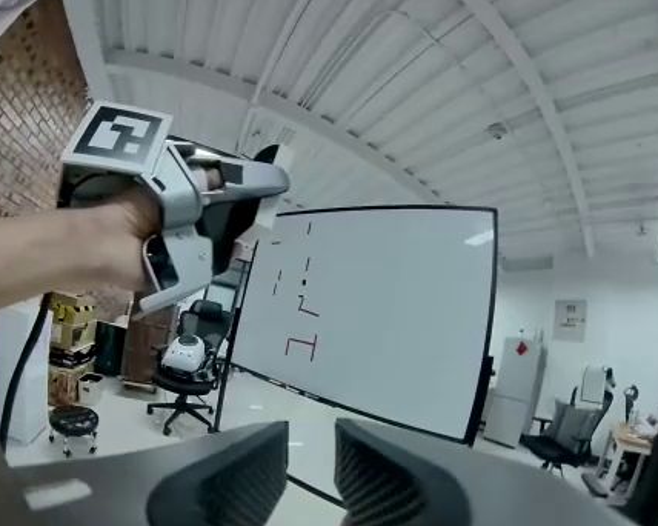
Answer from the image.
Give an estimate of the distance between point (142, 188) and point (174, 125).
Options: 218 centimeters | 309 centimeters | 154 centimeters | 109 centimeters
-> 309 centimeters
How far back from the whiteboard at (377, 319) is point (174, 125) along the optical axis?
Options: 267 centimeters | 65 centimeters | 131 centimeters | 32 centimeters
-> 131 centimeters
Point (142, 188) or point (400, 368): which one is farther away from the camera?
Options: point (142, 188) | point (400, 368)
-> point (400, 368)
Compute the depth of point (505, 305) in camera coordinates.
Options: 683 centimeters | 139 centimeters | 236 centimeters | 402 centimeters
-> 402 centimeters
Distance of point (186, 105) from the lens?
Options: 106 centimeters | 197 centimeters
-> 197 centimeters
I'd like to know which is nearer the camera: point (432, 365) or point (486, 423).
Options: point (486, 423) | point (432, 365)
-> point (432, 365)
